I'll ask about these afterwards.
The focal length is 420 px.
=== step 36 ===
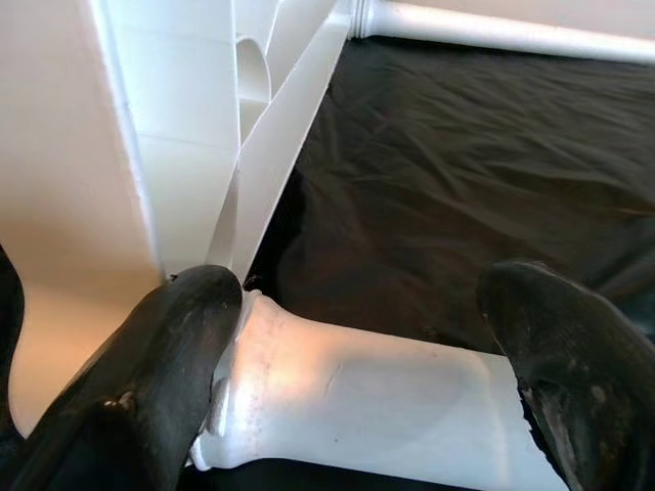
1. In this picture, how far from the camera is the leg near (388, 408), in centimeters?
10.6 centimetres
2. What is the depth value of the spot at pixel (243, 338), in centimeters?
9.9 centimetres
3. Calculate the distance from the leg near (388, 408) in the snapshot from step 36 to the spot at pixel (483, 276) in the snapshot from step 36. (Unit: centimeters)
4.2 centimetres
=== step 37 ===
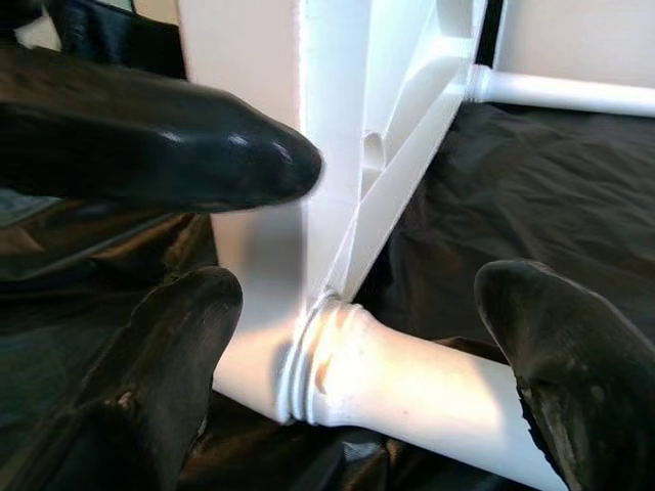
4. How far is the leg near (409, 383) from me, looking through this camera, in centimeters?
13.5 centimetres
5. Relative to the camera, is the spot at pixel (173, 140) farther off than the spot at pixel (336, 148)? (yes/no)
No
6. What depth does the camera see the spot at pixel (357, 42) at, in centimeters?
10.7 centimetres
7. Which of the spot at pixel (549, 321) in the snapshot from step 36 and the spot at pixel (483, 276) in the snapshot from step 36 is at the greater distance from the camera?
The spot at pixel (483, 276) in the snapshot from step 36
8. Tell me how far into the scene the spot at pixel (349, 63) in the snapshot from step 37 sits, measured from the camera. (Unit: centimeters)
10.9 centimetres
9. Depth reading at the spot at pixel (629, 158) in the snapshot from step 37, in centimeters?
38.4 centimetres
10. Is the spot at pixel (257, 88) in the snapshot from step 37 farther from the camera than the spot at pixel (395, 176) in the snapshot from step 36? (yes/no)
No
